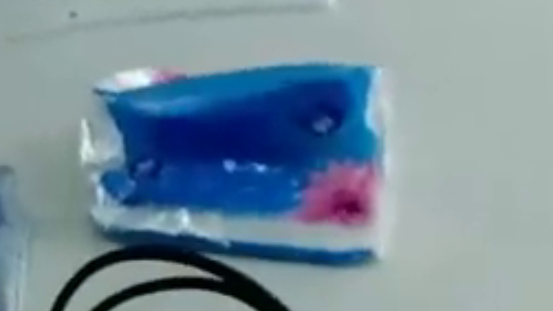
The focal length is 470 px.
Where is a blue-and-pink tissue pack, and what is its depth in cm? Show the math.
Pixel: (261, 159)
Edges: (235, 71), (235, 252)
Apparent size = 252 − 71 = 181 px
Real size ≈ 7.4 cm
Depth = focal length × real size ÷ apparent size = 470 × 7.4 ÷ 181 = 19.2 cm
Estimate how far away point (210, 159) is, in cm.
20.3
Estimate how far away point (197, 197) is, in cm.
20.0
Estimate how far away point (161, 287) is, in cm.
17.8
